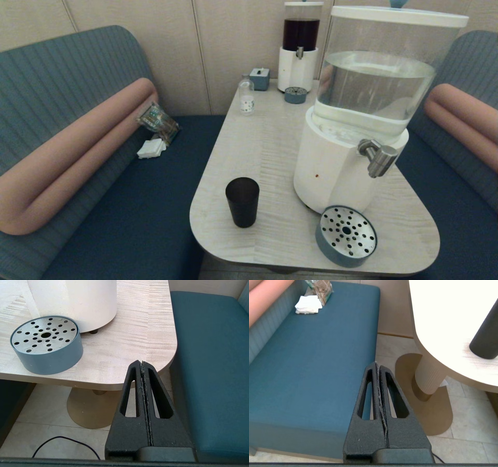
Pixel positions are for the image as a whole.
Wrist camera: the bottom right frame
Determine whether the point at (x=443, y=441) or the point at (x=331, y=357) is closer to the camera.

point at (x=331, y=357)

So how far away from us is the point at (x=349, y=325) in this picture in mm?

917

Checking: how far is the point at (x=287, y=344) from my camera right now in mm?

763

Depth estimate for the point at (x=453, y=391), please. In mm, please.

1317

How far from the camera would you say the point at (x=492, y=431) is in mm?

1143

What's the range from the camera to the point at (x=281, y=303) in mm?

843

Judging from the image, how far is the point at (x=281, y=303) from the point at (x=443, y=441) in mm?

1203

